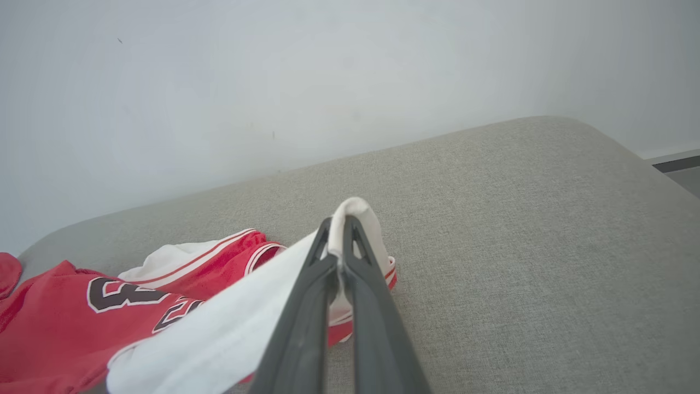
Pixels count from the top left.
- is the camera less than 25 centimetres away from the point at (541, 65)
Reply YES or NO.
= NO
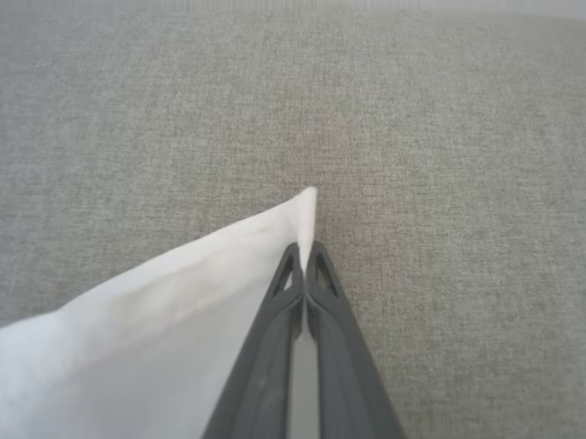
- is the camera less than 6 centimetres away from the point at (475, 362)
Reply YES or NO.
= NO
